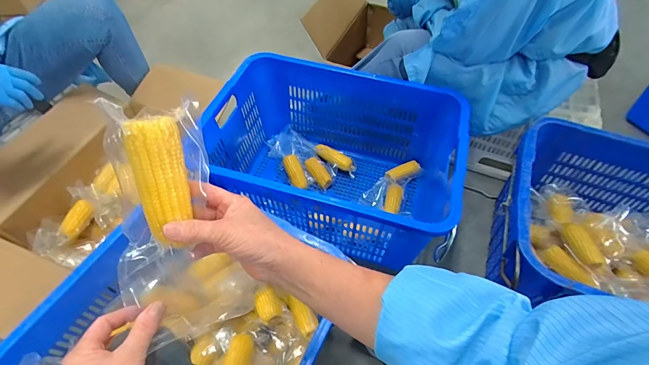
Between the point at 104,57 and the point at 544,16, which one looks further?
the point at 104,57

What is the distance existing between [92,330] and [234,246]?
162mm

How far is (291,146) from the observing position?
3.452 ft

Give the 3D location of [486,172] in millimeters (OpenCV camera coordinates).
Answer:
(531, -34, 1103)

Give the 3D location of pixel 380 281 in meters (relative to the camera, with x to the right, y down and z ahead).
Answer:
(0.056, 0.097, 0.331)

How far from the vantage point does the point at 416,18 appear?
876 mm

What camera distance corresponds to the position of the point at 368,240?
795 mm

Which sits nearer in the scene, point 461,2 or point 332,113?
point 461,2

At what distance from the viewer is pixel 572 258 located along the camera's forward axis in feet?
2.642

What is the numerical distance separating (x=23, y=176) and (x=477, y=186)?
127.2 centimetres

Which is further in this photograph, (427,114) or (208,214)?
(427,114)

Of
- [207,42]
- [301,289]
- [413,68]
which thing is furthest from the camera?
[207,42]

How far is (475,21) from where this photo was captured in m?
0.709

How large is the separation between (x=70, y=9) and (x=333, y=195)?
2.567 ft

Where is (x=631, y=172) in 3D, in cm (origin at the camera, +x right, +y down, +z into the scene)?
(77.7, -2.6, 85.1)

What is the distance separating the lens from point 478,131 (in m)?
0.938

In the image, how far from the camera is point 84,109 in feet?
3.017

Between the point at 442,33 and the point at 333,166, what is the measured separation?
46.5 cm

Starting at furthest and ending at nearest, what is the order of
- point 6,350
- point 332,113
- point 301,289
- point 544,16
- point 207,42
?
point 207,42
point 332,113
point 544,16
point 6,350
point 301,289

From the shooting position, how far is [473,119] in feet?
3.037

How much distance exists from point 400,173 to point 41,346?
0.889 m

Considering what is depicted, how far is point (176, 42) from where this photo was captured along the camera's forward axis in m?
1.555

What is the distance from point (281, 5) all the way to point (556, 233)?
147.0 cm
